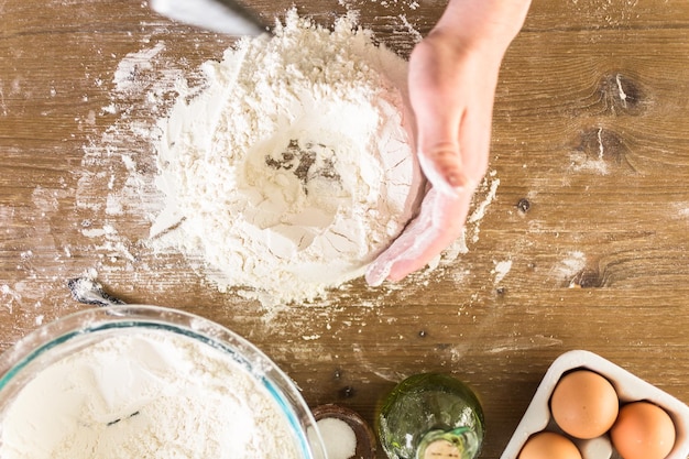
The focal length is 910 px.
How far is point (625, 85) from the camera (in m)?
0.637
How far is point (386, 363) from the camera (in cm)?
64.1
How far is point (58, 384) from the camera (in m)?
0.597
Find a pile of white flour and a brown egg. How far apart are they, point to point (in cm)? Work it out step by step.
Pile of white flour: pixel (290, 161), depth ≈ 63.6 cm
Brown egg: pixel (584, 404), depth ≈ 58.7 cm
Difference in the image plane ≈ 25.1 cm
Depth difference = 63.6 - 58.7 = 4.9 cm
Distance = √(difference in the image plane² + depth difference²) = √(25.1² + 4.9²) = 25.6 cm
